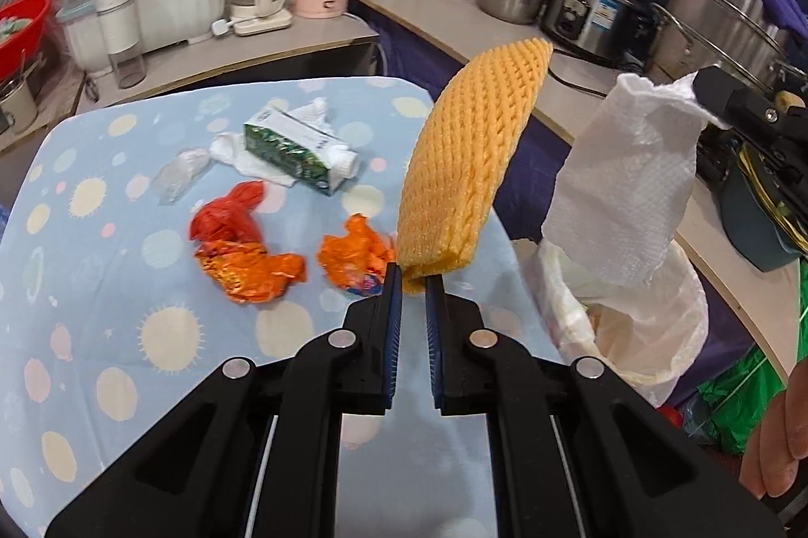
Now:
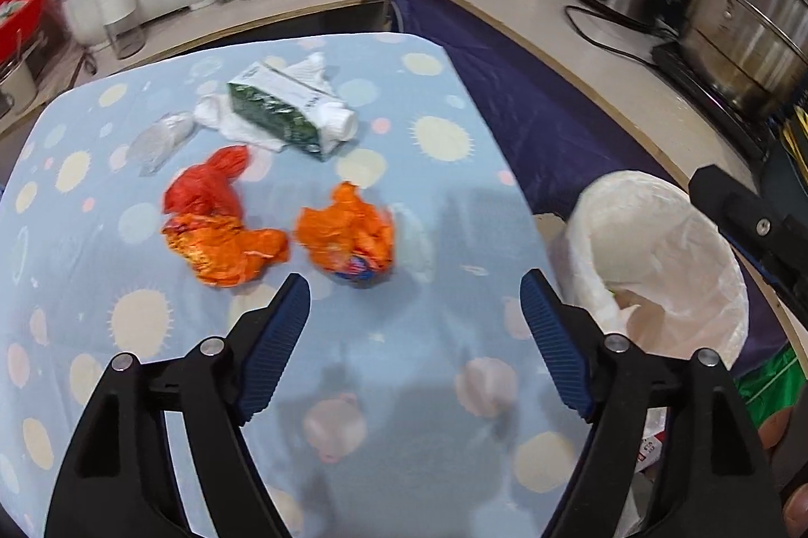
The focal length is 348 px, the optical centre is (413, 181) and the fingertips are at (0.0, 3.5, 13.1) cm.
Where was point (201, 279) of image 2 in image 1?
[231, 297]
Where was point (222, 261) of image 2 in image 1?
[252, 281]
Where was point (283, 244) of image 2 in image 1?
[302, 267]
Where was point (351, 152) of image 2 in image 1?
[353, 188]
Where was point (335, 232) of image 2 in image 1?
[354, 254]
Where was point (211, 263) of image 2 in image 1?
[242, 282]
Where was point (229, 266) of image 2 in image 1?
[258, 285]
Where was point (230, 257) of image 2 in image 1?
[259, 277]
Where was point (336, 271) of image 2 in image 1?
[351, 287]
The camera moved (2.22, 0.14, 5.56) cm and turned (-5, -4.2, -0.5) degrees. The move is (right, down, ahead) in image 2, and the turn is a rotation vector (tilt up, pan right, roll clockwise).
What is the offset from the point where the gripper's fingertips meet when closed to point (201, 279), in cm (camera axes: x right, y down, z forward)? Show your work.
Match in image 1: (231, 297)
Lens distortion: too large to triangulate
Estimated depth ~ 21.4 cm
Right of the camera ~ -15.5 cm
Down from the camera ~ 7.2 cm
From the fingertips = (right, down, depth) - fingertips = (-15.5, 7.2, 21.4) - (0.0, 3.5, 13.1) = (-15.5, 3.7, 8.3) cm
Between the fingers? no
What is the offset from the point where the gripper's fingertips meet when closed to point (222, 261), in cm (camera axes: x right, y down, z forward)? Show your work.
Match in image 1: (252, 281)
Lens distortion: too large to triangulate
Estimated depth ~ 21.5 cm
Right of the camera ~ -13.5 cm
Down from the camera ~ 5.7 cm
From the fingertips = (right, down, depth) - fingertips = (-13.5, 5.7, 21.5) - (0.0, 3.5, 13.1) = (-13.5, 2.2, 8.4) cm
Between the fingers? no
